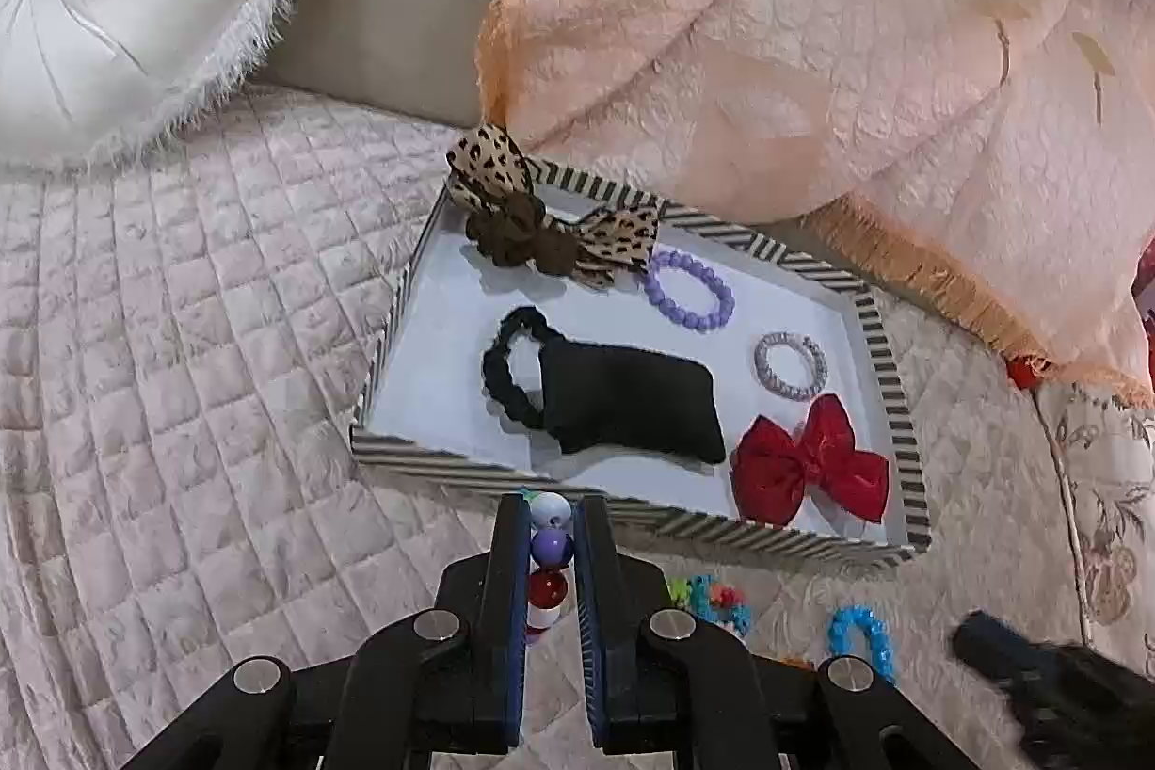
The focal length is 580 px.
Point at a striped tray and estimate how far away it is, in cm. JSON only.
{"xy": [631, 506], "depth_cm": 25.6}
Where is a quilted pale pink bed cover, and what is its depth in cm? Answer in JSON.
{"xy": [113, 403], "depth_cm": 23.8}
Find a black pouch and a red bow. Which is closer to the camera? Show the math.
Black pouch: at (631, 408), depth ≈ 28.0 cm
Red bow: at (810, 459), depth ≈ 30.9 cm
Compare the depths: 28.0 < 30.9
Closer: black pouch
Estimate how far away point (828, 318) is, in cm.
42.6
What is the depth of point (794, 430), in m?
0.347
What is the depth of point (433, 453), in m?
0.240
